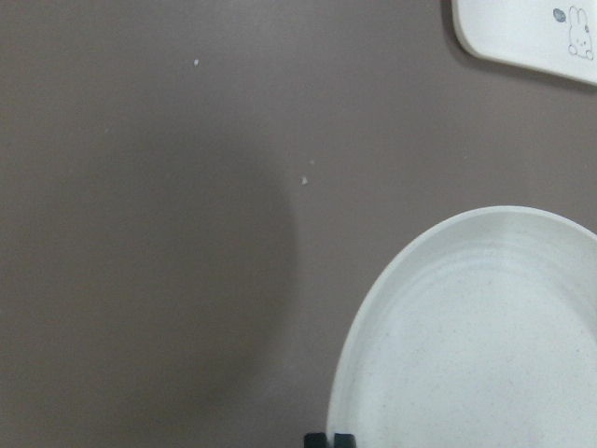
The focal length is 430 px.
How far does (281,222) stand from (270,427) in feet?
0.485

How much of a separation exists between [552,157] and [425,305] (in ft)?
1.258

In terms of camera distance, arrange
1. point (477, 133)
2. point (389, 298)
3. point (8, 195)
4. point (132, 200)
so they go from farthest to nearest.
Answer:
point (477, 133), point (132, 200), point (8, 195), point (389, 298)

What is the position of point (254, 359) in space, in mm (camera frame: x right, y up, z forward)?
(-33, -95, 308)

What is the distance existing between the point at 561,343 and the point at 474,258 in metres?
0.065

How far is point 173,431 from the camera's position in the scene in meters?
0.276

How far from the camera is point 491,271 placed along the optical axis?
213mm

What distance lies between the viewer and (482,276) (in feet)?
0.694

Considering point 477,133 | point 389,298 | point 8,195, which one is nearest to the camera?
point 389,298

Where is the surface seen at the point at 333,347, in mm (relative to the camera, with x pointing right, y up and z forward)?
(26, -96, 342)

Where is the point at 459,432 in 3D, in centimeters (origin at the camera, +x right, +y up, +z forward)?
(7.1, -9.3, 19.4)

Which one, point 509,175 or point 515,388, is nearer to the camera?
point 515,388

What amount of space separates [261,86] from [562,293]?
242mm

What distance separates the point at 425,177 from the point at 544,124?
0.193 meters

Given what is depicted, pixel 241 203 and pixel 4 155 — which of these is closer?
pixel 4 155

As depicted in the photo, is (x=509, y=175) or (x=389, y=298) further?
(x=509, y=175)

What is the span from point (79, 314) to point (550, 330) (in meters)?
0.259

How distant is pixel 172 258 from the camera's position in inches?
11.21

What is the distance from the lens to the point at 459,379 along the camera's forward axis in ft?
0.653

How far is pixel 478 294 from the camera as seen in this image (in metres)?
0.209

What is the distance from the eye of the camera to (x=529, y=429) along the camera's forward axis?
0.675ft

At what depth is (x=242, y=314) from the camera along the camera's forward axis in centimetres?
30.6

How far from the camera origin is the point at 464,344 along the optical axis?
0.664 feet
